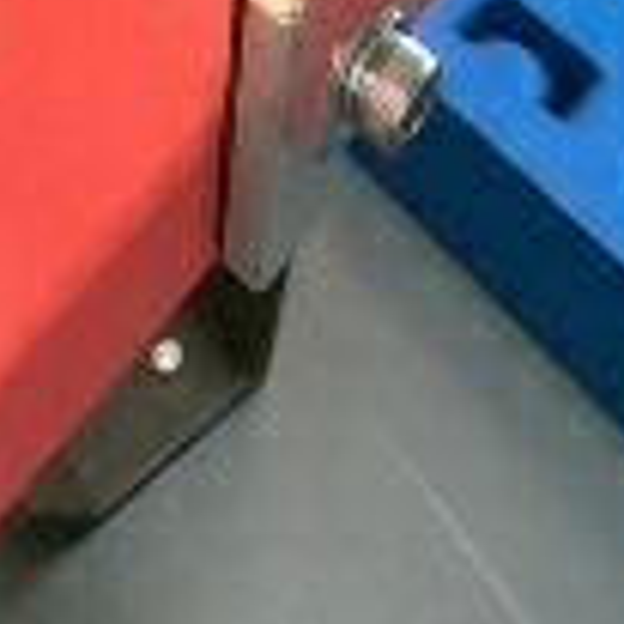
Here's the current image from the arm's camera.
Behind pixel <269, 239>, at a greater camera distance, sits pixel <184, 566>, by 7.1 inches.
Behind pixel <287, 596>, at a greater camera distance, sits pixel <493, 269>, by 2.6 inches.
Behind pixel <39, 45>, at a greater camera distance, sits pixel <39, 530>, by 7.2 inches.
